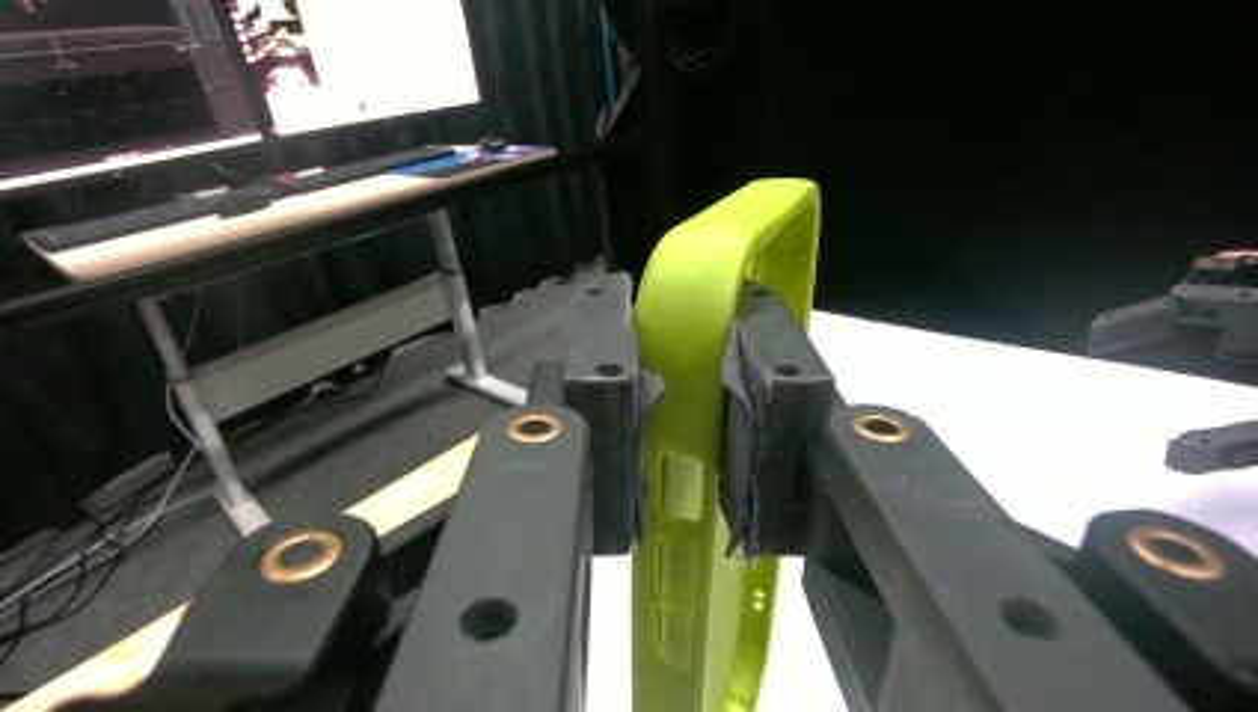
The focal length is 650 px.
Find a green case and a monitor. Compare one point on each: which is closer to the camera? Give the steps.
Green case: at (749, 241), depth ≈ 10.5 cm
Monitor: at (363, 60), depth ≈ 160.8 cm
Compare the depths: 10.5 < 160.8
Closer: green case
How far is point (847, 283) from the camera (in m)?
1.397
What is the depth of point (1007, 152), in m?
1.057
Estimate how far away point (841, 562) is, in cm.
7.8
